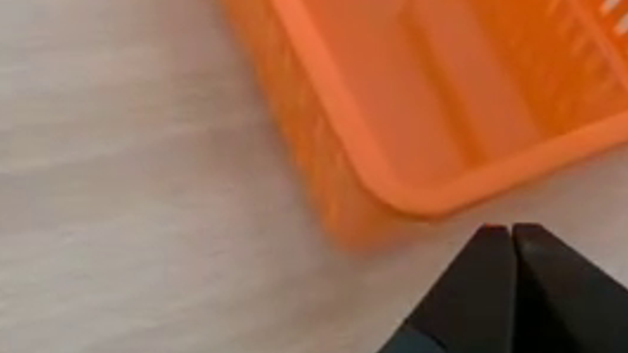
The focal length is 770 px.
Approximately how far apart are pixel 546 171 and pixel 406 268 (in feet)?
0.187

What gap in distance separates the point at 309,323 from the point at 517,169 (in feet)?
0.203

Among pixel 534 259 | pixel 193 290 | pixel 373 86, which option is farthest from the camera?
pixel 373 86

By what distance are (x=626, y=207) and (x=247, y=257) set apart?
0.291ft

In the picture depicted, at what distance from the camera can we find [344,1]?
0.190m

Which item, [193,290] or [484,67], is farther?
[484,67]

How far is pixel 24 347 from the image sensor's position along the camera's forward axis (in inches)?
5.72

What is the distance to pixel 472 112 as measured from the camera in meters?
0.182

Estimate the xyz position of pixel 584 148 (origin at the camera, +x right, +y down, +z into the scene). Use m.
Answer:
(0.041, -0.004, 0.112)

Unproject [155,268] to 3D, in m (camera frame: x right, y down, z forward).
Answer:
(-0.029, 0.017, 0.155)

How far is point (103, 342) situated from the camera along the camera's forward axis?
0.484 feet

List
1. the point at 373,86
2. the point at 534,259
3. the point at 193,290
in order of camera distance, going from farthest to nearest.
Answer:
the point at 373,86
the point at 193,290
the point at 534,259

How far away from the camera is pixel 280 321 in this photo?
0.505 ft

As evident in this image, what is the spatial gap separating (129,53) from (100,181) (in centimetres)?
3.1

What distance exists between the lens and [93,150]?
0.163 m

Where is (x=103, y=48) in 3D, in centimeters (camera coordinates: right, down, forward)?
(-4.5, -2.8, 17.3)

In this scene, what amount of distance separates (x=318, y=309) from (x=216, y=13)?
2.87 inches

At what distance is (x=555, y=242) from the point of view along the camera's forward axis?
9.6 cm

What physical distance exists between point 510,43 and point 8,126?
116 millimetres

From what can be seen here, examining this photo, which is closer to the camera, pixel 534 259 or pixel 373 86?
pixel 534 259

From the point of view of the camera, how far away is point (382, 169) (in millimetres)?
108

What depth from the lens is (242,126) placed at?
171 mm

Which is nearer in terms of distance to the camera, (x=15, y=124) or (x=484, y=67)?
(x=15, y=124)
